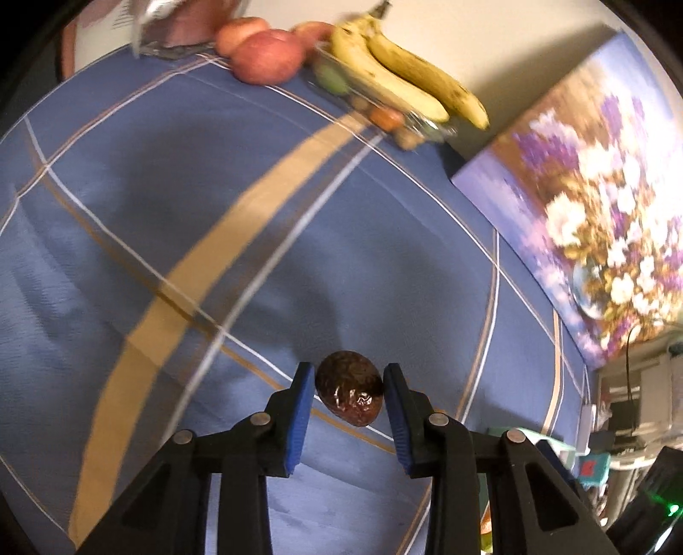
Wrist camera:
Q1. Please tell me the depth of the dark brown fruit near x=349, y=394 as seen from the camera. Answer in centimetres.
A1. 11.2

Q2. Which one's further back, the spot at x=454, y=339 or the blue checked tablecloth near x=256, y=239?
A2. spot at x=454, y=339

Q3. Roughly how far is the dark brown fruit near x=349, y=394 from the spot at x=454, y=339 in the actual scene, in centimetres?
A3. 13.4

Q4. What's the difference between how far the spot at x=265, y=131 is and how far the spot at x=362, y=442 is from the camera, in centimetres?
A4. 3.0

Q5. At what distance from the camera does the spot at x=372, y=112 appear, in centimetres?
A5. 24.4

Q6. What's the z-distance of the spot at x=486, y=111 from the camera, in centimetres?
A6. 25.4

